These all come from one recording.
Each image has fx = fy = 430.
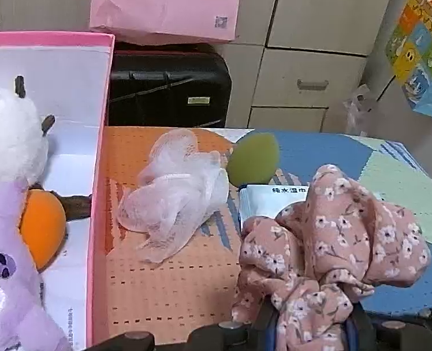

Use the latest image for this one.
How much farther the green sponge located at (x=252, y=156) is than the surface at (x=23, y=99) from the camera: 6 cm.
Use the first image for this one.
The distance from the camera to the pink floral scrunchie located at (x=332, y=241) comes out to 13 cm.
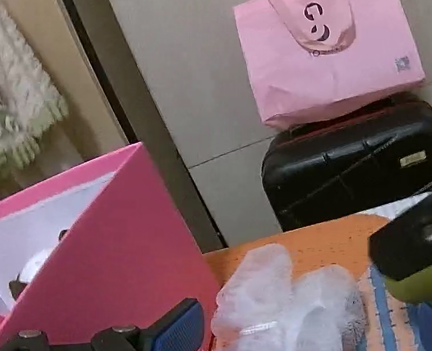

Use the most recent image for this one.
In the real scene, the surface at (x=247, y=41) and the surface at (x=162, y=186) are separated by 62 cm, point to point.
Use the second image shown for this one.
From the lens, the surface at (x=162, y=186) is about 24 cm away.
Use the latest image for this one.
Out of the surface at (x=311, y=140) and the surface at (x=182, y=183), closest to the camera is the surface at (x=311, y=140).
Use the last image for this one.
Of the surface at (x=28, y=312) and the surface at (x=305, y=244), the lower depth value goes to the surface at (x=28, y=312).
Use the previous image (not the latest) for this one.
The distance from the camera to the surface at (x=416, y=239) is 14 cm.
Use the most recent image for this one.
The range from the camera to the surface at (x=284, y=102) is 77 cm.
